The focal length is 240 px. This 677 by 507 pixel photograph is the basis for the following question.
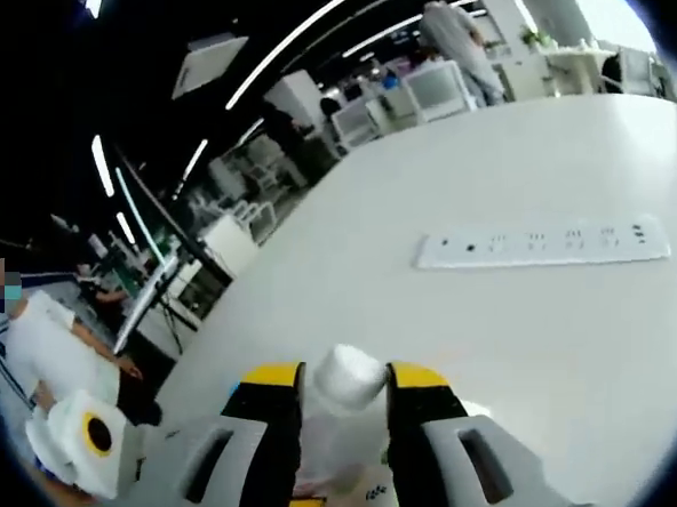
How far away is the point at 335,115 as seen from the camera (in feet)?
7.504

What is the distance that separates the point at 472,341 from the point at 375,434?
0.330 ft

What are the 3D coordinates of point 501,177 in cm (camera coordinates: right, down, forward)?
(22.4, -10.6, 26.8)

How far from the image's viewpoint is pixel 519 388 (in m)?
0.106

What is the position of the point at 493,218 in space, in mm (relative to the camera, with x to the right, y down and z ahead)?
(173, -40, 229)

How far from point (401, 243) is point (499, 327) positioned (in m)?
0.165

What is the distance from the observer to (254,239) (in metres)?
2.064

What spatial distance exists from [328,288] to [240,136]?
4.947 meters

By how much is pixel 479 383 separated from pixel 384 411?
73 millimetres

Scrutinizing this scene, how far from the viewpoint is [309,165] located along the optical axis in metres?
3.108

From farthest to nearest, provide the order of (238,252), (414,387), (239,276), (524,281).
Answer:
(238,252)
(239,276)
(524,281)
(414,387)

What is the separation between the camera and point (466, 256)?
21.8cm

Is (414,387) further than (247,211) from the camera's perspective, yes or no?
No

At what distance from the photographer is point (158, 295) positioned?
404 millimetres

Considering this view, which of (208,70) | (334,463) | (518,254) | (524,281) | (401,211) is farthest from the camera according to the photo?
(208,70)

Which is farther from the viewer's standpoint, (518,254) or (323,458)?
(518,254)

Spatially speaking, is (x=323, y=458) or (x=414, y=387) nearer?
(x=414, y=387)

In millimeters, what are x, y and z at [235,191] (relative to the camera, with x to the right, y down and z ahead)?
(-2063, -1246, 4415)

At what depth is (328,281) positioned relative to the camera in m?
0.322

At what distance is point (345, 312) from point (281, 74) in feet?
17.519

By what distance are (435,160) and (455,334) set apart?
36.0 cm

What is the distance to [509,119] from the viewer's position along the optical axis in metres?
0.379

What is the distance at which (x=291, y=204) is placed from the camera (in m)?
3.467
